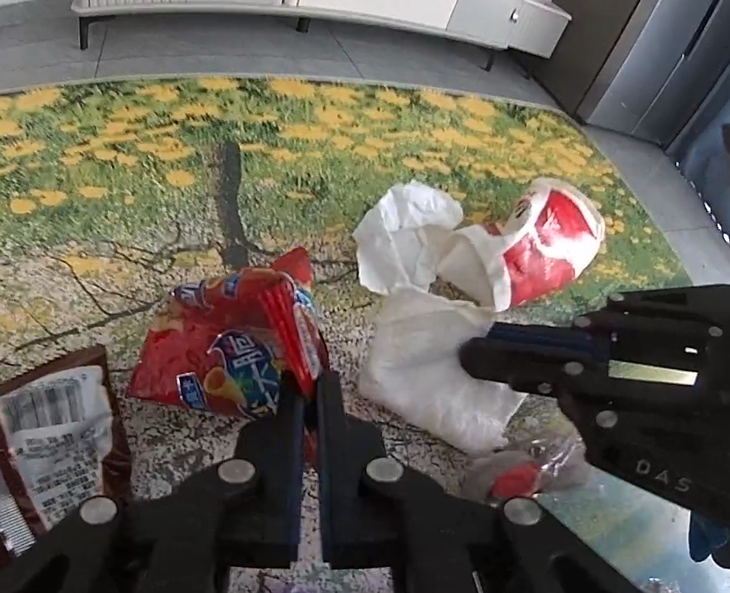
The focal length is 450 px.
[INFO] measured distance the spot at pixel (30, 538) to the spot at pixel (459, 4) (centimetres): 169
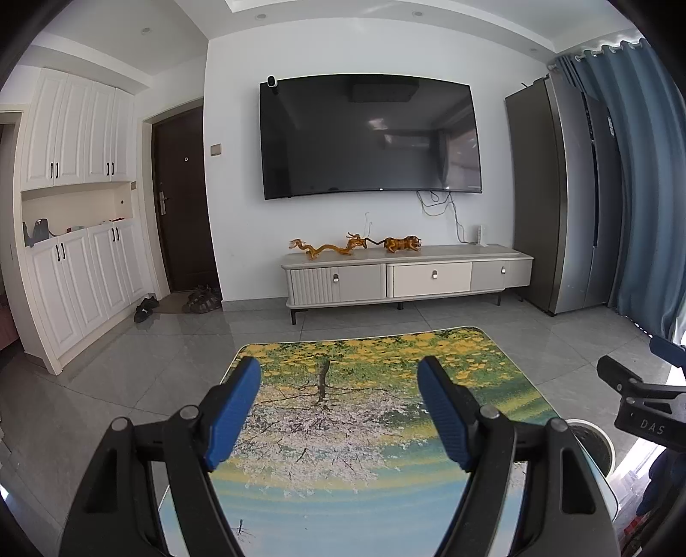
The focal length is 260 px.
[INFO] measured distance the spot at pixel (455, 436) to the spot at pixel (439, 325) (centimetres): 160
